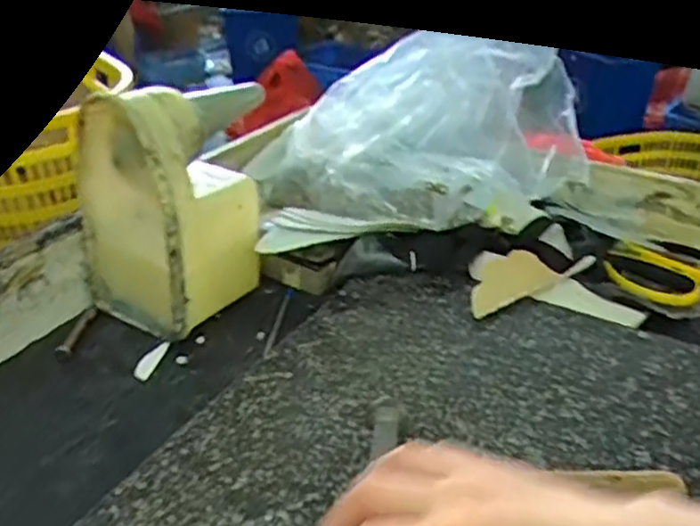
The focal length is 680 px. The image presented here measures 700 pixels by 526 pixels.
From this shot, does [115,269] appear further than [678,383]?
Yes

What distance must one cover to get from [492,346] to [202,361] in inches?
9.56

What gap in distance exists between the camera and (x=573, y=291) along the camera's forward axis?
0.615 m

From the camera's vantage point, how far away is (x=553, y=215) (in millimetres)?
694

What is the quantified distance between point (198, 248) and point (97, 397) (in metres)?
0.142

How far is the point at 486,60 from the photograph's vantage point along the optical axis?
0.581 metres

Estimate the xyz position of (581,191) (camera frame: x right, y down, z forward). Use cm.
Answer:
(24.7, -7.6, 72.8)

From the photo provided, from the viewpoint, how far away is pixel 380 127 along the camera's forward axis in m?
0.653

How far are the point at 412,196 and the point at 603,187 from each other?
206mm

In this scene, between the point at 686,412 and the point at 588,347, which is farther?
the point at 588,347

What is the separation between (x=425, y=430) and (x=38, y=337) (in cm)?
34.8

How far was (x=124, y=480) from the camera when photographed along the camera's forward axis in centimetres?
45.0

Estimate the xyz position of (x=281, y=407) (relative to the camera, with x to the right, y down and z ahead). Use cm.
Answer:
(-5.0, 10.7, 50.7)

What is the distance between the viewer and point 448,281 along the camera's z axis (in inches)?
25.36

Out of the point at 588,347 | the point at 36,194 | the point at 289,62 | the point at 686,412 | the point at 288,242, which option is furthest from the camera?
the point at 289,62

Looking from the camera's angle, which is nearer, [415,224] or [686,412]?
[686,412]

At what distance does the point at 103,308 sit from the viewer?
2.077 ft

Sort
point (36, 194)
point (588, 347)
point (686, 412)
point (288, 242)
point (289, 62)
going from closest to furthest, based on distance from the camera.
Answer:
point (686, 412)
point (588, 347)
point (288, 242)
point (36, 194)
point (289, 62)

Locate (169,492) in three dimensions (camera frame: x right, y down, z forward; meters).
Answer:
(-0.116, 0.148, 0.442)

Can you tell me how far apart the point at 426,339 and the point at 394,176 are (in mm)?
172

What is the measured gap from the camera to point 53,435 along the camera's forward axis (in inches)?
19.99

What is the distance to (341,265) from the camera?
0.666m

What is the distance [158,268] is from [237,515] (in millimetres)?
222
